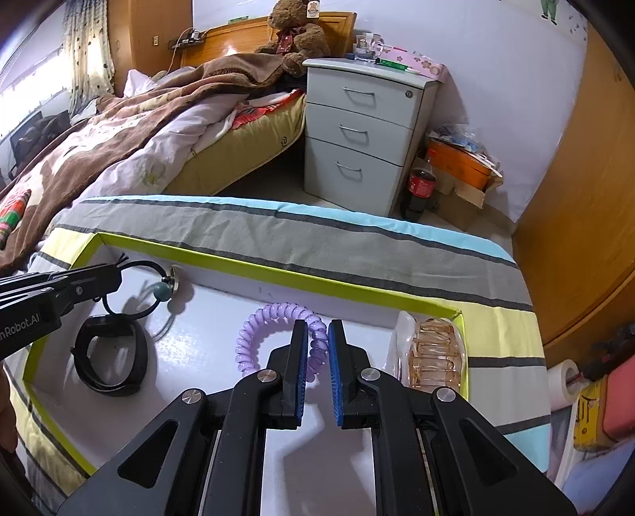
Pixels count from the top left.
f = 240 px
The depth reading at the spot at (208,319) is 14.1 cm.
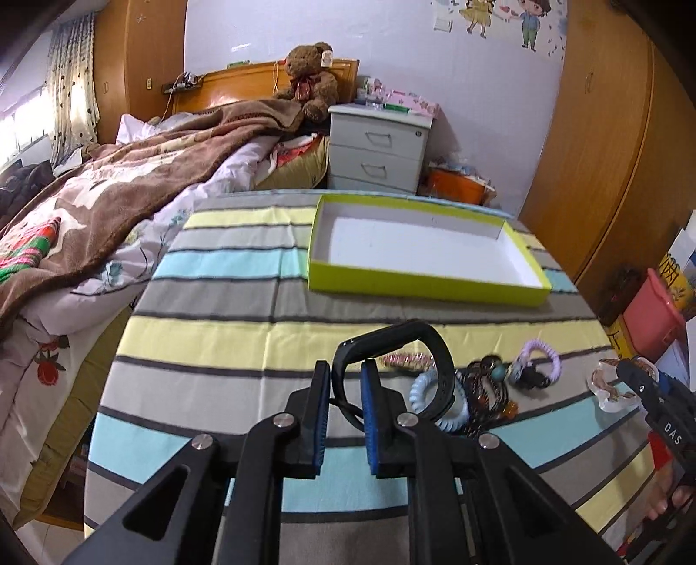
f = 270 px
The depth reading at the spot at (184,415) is 15.4 cm.
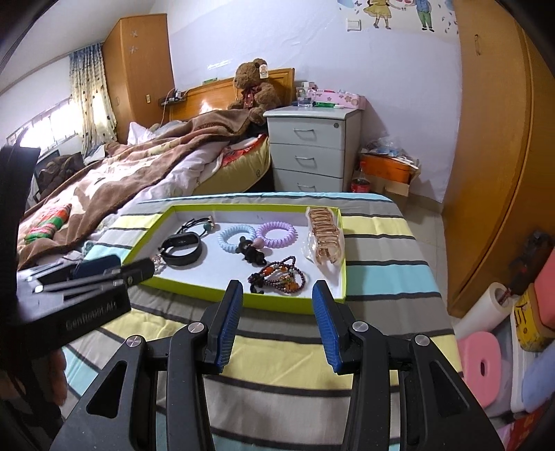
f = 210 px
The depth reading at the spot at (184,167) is 71.6 cm.
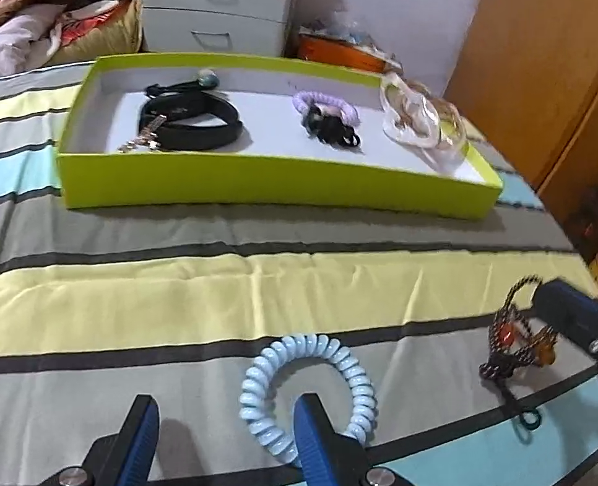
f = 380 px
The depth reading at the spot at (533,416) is 16.0 cm.
